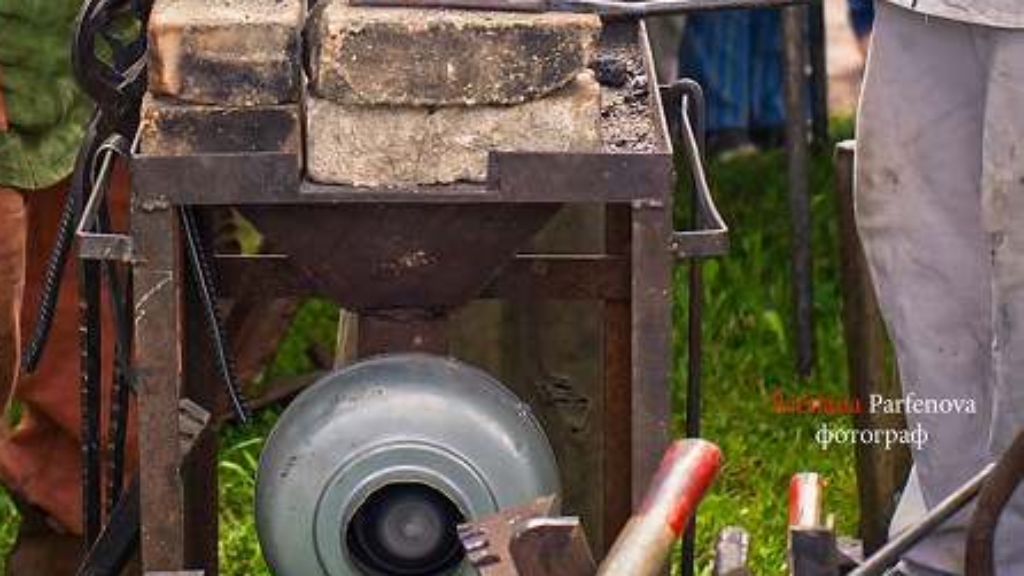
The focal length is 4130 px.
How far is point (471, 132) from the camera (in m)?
4.523
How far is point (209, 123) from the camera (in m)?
4.512
